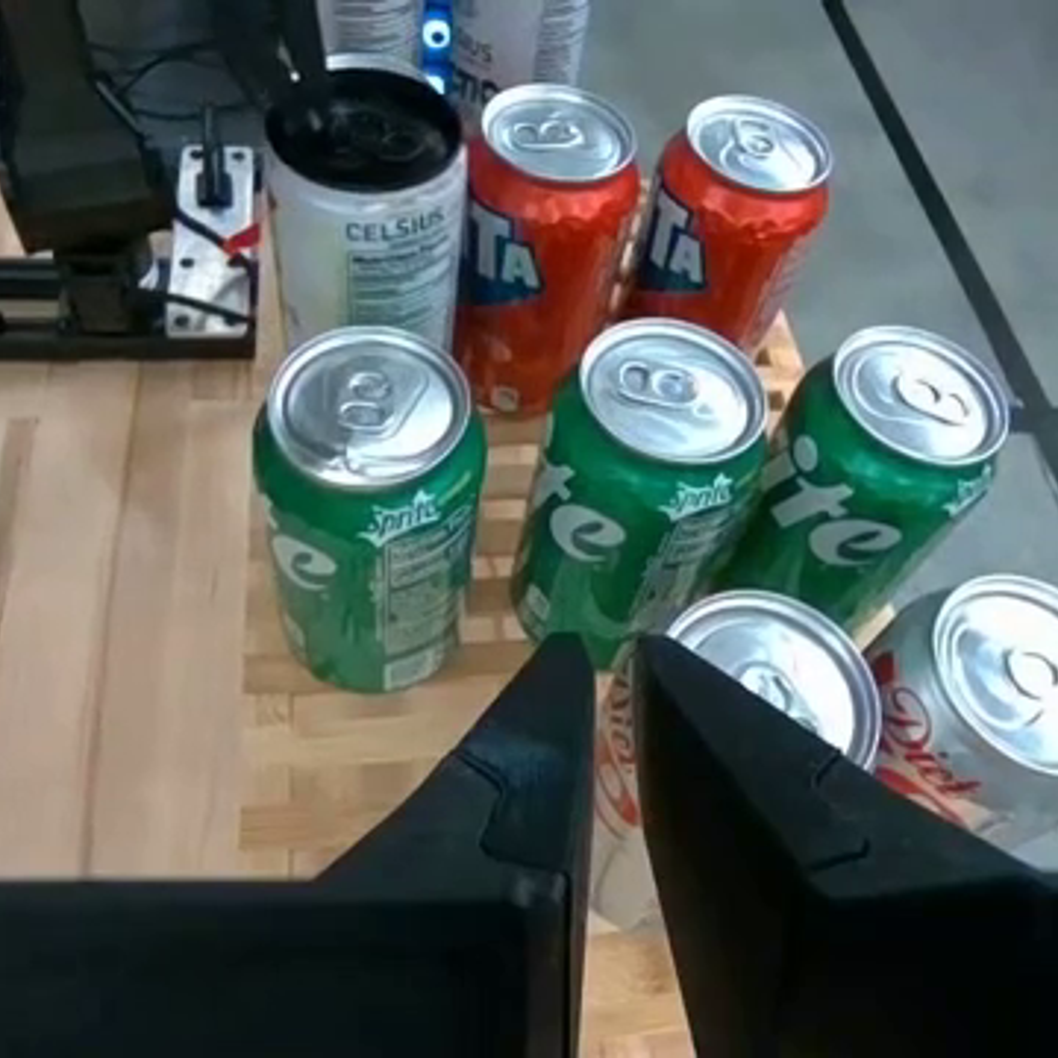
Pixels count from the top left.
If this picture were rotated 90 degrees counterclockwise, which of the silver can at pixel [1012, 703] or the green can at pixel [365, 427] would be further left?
The green can.
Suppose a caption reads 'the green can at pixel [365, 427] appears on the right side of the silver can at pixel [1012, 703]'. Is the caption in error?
Yes.
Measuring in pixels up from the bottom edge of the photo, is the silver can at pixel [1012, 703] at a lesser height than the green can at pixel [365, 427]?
Yes.
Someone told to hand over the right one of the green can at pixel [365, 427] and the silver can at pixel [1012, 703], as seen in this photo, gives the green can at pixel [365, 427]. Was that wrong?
Yes.
